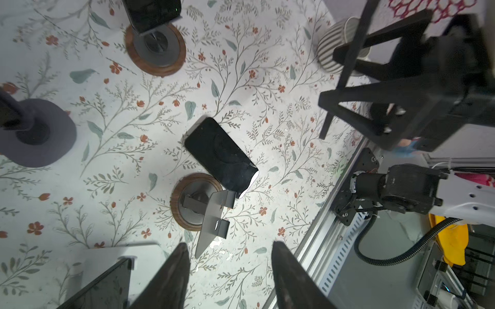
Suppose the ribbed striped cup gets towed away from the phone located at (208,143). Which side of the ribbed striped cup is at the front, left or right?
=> right
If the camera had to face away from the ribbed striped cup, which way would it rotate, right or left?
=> left
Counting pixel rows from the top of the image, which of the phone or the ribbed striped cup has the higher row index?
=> the phone
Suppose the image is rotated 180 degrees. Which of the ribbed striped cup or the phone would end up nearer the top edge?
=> the phone
